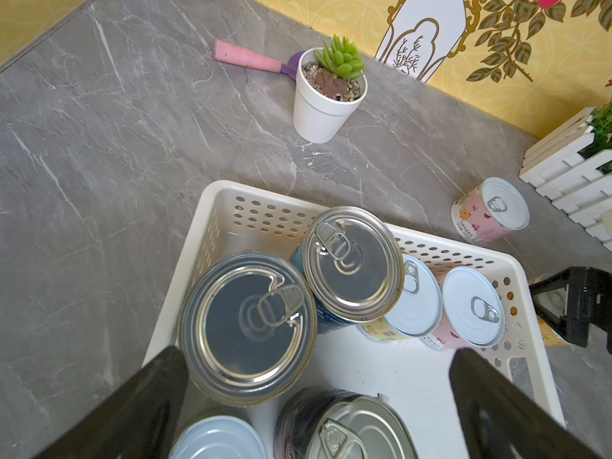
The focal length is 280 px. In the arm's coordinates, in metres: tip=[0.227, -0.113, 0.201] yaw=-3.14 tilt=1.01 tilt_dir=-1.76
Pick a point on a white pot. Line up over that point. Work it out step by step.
White pot: pixel (321, 114)
Where the gripper would land: (270, 367)
Gap right in the image ≈ 0.051 m
Gap up in the image ≈ 0.260 m
Image right, in the arm's axes = (cos(yaw), sin(yaw)) = (cos(-3.14), sin(-3.14)) = (-1.000, -0.002)
Image up, in the arm's axes = (-sin(yaw), cos(yaw)) = (0.002, -1.000)
Move = gap right × image right + gap up × image up = 0.051 × (-1.000, -0.002) + 0.260 × (0.002, -1.000) = (-0.050, -0.260) m
New position = tip + move = (0.227, -0.113) + (-0.050, -0.260) = (0.177, -0.373) m
Distance to move = √((-0.050)² + (-0.260)²) = 0.265 m
Lined up to begin with (within 0.02 m)? 0.265 ≥ 0.02, so no
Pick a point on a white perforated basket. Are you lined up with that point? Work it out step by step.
White perforated basket: pixel (243, 218)
Where the gripper would land: (270, 367)
Gap right in the image ≈ -0.026 m
Gap up in the image ≈ 0.125 m
Image right, in the arm's axes = (cos(yaw), sin(yaw)) = (cos(-3.14), sin(-3.14)) = (-1.000, -0.002)
Image up, in the arm's axes = (-sin(yaw), cos(yaw)) = (0.002, -1.000)
Move = gap right × image right + gap up × image up = -0.026 × (-1.000, -0.002) + 0.125 × (0.002, -1.000) = (0.026, -0.125) m
New position = tip + move = (0.227, -0.113) + (0.026, -0.125) = (0.253, -0.238) m
Distance to move = √(0.026² + (-0.125)²) = 0.128 m
Lined up (within 0.02 m)? 0.128 ≥ 0.02, so no
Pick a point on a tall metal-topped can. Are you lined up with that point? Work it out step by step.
Tall metal-topped can: pixel (349, 259)
Where the gripper would land: (270, 367)
Gap right in the image ≈ 0.056 m
Gap up in the image ≈ 0.069 m
Image right, in the arm's axes = (cos(yaw), sin(yaw)) = (cos(-3.14), sin(-3.14)) = (-1.000, -0.002)
Image up, in the arm's axes = (-sin(yaw), cos(yaw)) = (0.002, -1.000)
Move = gap right × image right + gap up × image up = 0.056 × (-1.000, -0.002) + 0.069 × (0.002, -1.000) = (-0.056, -0.069) m
New position = tip + move = (0.227, -0.113) + (-0.056, -0.069) = (0.171, -0.182) m
Distance to move = √((-0.056)² + (-0.069)²) = 0.089 m
Lined up (within 0.02 m)? 0.089 ≥ 0.02, so no
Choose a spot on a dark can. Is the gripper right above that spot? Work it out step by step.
Dark can: pixel (326, 419)
Where the gripper would land: (270, 367)
Gap right in the image ≈ 0.036 m
Gap up in the image ≈ -0.026 m
Image right, in the arm's axes = (cos(yaw), sin(yaw)) = (cos(-3.14), sin(-3.14)) = (-1.000, -0.002)
Image up, in the arm's axes = (-sin(yaw), cos(yaw)) = (0.002, -1.000)
Move = gap right × image right + gap up × image up = 0.036 × (-1.000, -0.002) + (-0.026) × (0.002, -1.000) = (-0.036, 0.026) m
New position = tip + move = (0.227, -0.113) + (-0.036, 0.026) = (0.191, -0.087) m
Distance to move = √((-0.036)² + 0.026²) = 0.044 m
Lined up (within 0.02 m)? 0.044 ≥ 0.02, so no
